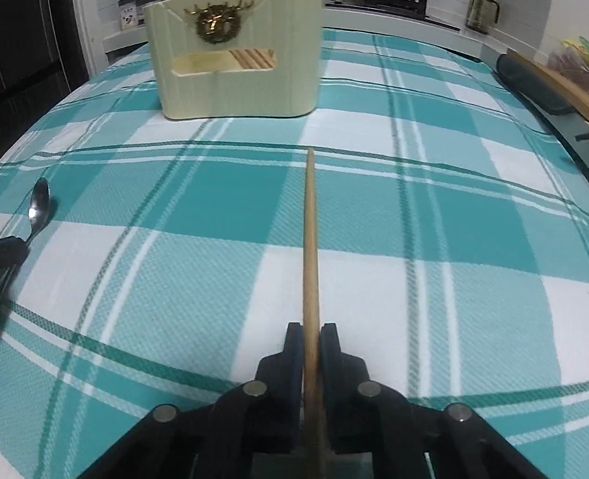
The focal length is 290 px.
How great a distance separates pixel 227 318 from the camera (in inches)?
5.20

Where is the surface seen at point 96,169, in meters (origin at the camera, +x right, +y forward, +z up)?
(-0.181, 0.218, 0.066)

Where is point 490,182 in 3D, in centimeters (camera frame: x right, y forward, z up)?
(16.0, 19.9, 5.0)

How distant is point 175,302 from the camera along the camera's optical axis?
0.137m

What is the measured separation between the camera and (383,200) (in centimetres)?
18.3

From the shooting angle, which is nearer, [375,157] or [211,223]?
[211,223]

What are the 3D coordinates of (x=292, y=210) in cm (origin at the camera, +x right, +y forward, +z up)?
(-0.1, 17.6, 1.8)

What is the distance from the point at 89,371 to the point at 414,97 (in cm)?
38.8

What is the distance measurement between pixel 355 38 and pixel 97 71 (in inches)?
28.55

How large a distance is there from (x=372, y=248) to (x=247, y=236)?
0.229 feet

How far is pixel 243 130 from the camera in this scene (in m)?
0.240

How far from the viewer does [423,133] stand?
24.1cm

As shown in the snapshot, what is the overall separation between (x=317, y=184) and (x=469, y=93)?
335 mm

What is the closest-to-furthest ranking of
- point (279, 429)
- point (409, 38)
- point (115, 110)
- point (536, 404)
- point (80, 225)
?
point (279, 429), point (536, 404), point (80, 225), point (115, 110), point (409, 38)

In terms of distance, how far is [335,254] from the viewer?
0.510ft

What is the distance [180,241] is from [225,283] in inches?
1.65

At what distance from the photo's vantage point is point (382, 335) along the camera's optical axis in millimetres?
126

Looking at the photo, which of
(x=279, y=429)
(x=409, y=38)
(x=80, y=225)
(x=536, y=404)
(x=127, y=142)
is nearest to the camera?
(x=279, y=429)

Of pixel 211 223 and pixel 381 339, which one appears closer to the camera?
pixel 381 339

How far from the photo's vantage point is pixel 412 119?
0.259 meters

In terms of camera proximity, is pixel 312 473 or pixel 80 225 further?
pixel 80 225

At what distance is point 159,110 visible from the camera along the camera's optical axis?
0.283 meters

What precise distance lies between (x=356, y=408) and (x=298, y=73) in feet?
0.789
